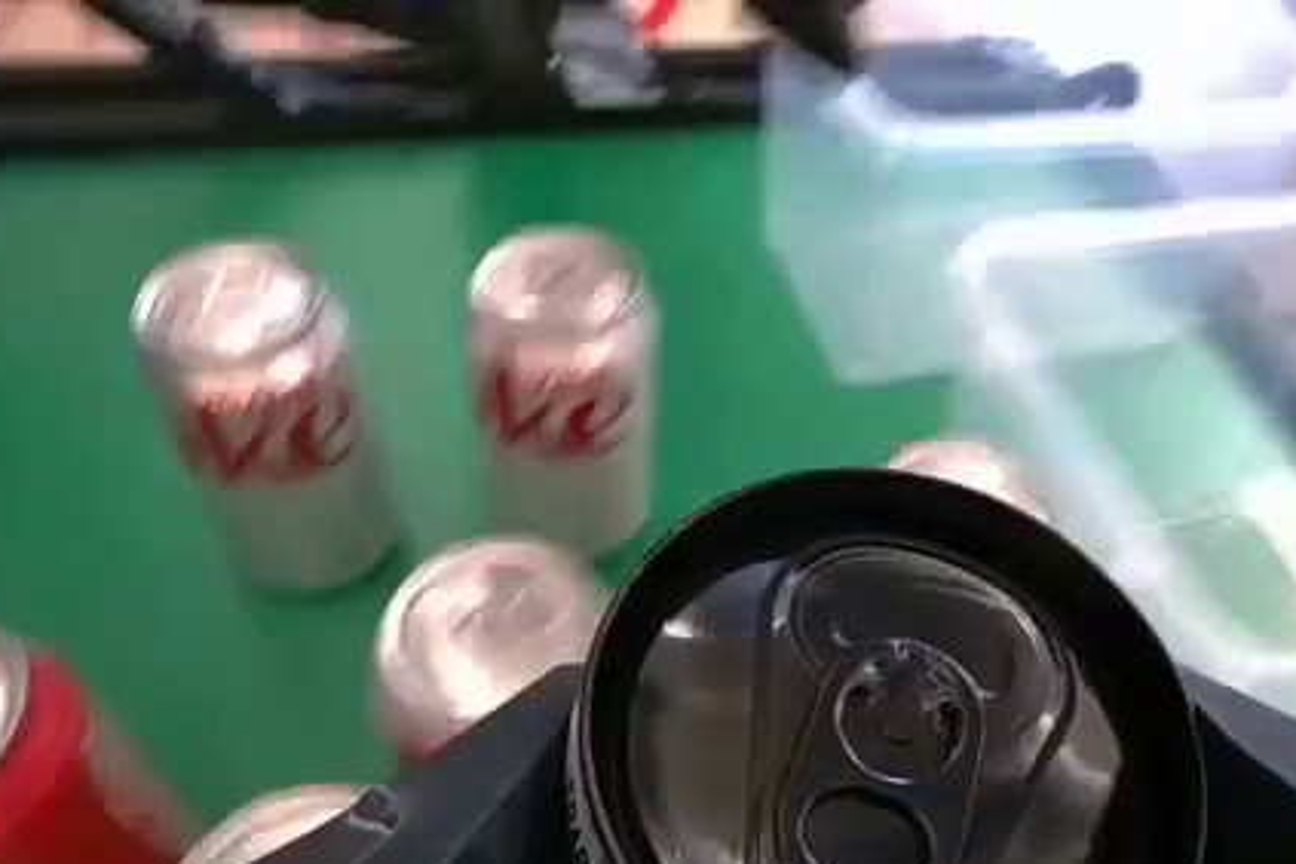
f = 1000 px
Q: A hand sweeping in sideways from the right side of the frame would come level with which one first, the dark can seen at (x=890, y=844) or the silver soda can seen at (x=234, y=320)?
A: The dark can
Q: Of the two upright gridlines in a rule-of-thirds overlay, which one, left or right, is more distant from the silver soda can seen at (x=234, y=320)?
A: Right
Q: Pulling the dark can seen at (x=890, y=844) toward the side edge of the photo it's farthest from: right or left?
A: Left
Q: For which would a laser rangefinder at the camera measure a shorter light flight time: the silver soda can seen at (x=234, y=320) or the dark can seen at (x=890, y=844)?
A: The dark can
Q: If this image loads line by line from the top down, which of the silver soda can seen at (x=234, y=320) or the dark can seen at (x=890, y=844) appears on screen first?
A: The silver soda can
